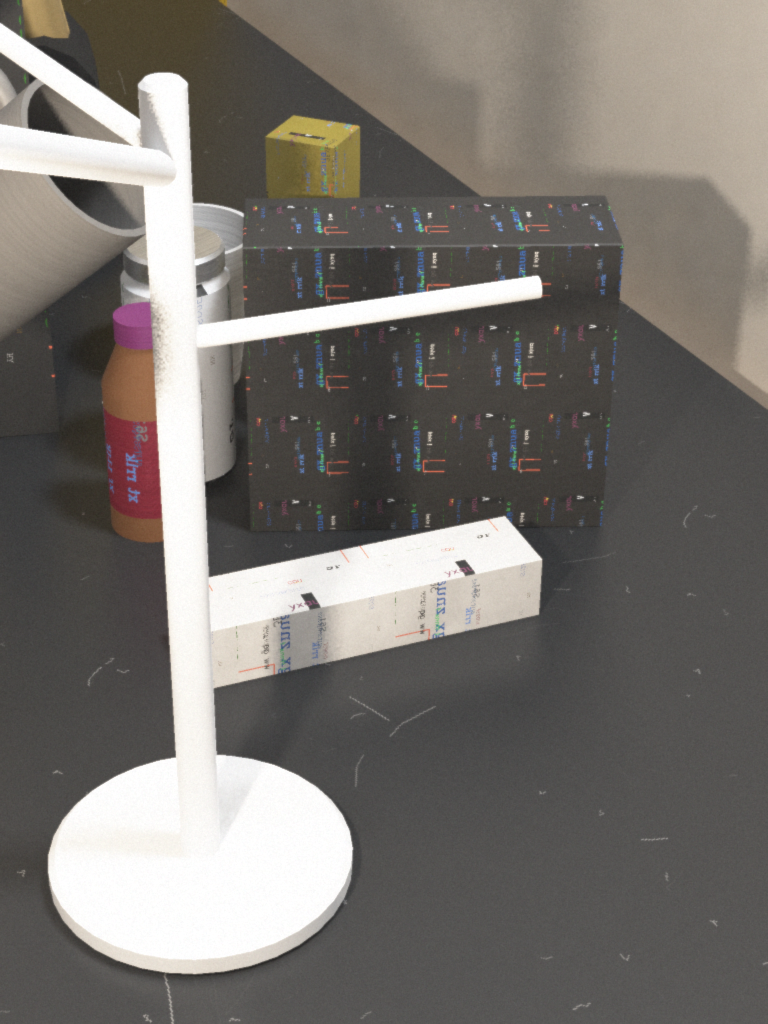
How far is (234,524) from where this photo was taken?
110.5cm

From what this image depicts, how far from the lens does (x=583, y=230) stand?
3.382 ft

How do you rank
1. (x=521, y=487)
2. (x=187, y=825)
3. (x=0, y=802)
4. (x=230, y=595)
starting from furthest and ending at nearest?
(x=521, y=487) > (x=230, y=595) > (x=0, y=802) > (x=187, y=825)

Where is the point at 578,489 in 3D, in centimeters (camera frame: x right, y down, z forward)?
(10.7, -1.2, 109.3)

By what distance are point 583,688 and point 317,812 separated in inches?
6.71

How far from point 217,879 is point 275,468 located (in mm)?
299

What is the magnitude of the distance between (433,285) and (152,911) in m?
0.369

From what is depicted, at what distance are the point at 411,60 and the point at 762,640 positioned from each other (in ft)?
2.642

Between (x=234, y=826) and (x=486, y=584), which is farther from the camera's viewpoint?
(x=486, y=584)

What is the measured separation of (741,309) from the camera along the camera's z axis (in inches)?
51.26

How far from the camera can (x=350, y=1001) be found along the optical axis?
0.797 meters

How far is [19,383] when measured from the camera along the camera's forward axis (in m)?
1.169

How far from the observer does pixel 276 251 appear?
3.314 feet

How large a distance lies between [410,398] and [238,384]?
21.7 centimetres

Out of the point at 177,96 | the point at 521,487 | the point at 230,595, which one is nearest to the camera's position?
the point at 177,96

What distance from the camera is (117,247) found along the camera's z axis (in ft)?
2.557

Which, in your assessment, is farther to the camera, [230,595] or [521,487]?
[521,487]

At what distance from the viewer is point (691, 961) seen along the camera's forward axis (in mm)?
818

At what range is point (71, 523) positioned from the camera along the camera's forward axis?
3.622ft

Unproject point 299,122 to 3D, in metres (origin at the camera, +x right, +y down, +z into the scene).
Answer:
(-0.047, -0.217, 1.107)

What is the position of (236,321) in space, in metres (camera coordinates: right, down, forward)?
(-0.054, -0.070, 0.729)

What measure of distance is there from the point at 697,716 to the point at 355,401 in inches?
9.83
